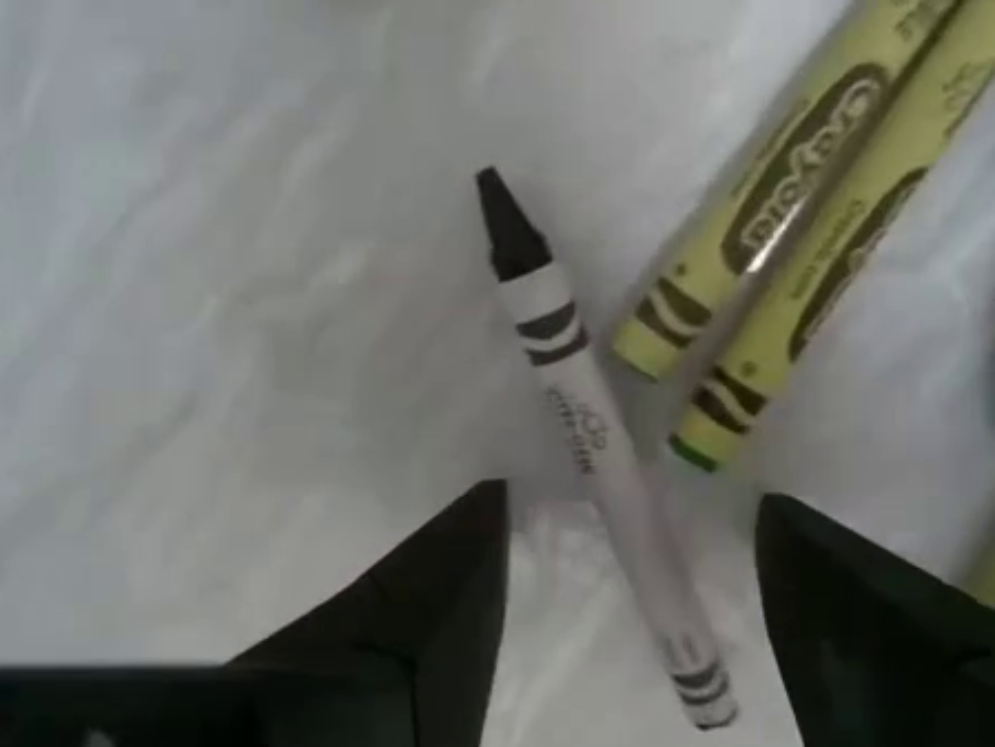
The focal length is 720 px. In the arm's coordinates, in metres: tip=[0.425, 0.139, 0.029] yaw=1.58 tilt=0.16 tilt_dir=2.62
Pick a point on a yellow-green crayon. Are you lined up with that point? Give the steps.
Yellow-green crayon: at (765, 335)
Where the gripper would land: (628, 523)
Error right in the picture ≈ 0.014 m
Error up in the picture ≈ 0.031 m
Picture right, in the arm's axes = (cos(yaw), sin(yaw)) = (cos(1.58), sin(1.58)) = (-0.009, 1.000)
Picture up, in the arm's axes = (-sin(yaw), cos(yaw)) = (-1.000, -0.009)
Move = error right × picture right + error up × picture up = 0.014 × (-0.009, 1.000) + 0.031 × (-1.000, -0.009) = (-0.031, 0.014) m
Target = tip + move = (0.425, 0.139) + (-0.031, 0.014) = (0.394, 0.153) m
Distance to move = √((-0.031)² + 0.014²) = 0.034 m
Lined up (within 0.02 m)? 0.034 ≥ 0.02, so no
